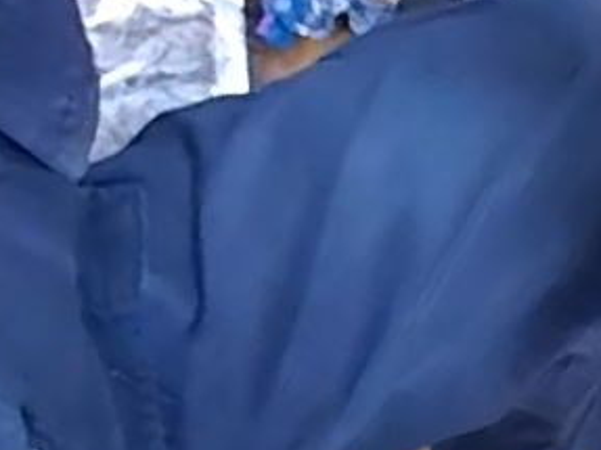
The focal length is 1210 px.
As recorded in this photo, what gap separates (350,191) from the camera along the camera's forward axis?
1.674 ft

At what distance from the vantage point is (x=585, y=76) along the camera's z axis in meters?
0.50

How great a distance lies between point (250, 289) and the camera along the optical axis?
0.51 m

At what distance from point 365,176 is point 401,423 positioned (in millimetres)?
126

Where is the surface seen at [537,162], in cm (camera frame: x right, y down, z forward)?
(9.9, -2.6, 49.8)

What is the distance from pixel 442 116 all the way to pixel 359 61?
0.05 meters

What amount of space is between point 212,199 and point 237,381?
7.6cm

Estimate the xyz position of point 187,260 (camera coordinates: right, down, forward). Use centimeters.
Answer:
(-4.6, 1.5, 50.7)

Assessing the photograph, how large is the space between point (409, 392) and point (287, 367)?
0.07 meters

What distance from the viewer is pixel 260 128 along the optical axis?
521 mm

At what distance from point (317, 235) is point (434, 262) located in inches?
2.01

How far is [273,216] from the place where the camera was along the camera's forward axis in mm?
508

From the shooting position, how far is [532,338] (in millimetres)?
543

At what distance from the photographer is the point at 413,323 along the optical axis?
527mm

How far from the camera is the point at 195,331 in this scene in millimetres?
501

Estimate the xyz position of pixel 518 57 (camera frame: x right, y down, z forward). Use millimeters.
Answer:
(93, -72, 509)

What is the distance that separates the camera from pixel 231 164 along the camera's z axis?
0.52m
